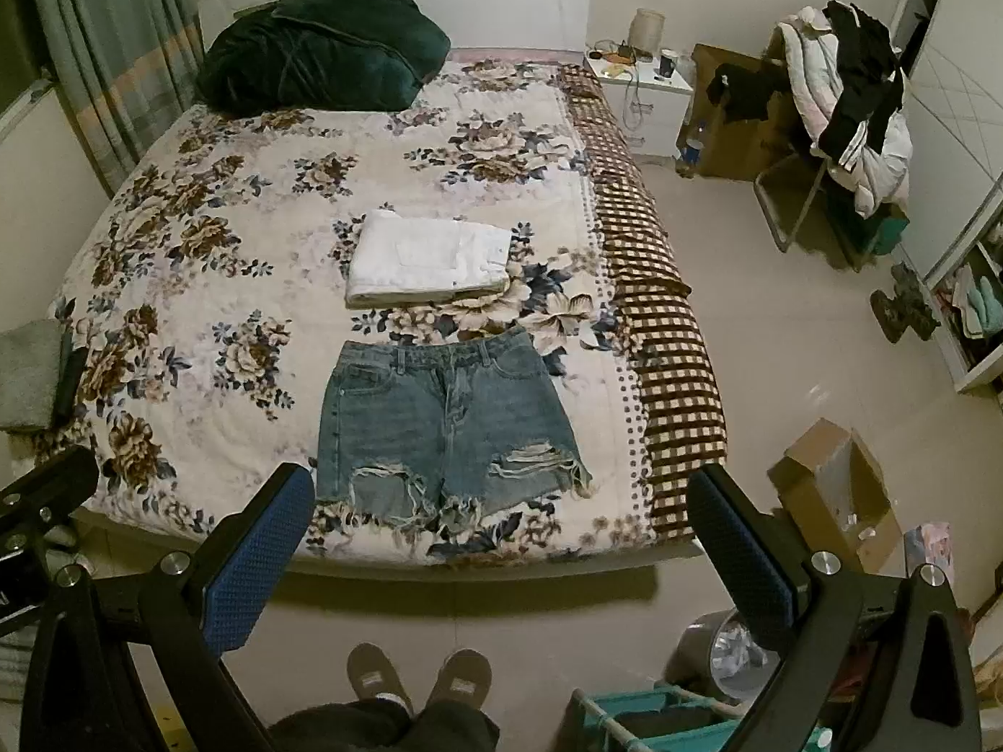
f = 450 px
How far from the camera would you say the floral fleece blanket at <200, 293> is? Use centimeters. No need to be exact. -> The floral fleece blanket at <200, 293> sits about 93 centimeters away.
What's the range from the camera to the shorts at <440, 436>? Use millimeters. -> Roughly 790 millimeters from the viewpoint.
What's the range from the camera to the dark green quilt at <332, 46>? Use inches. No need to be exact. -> Looks like 52 inches.
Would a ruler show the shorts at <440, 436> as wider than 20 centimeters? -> Yep.
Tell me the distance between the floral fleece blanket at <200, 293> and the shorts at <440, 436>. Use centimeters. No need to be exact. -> 72 centimeters
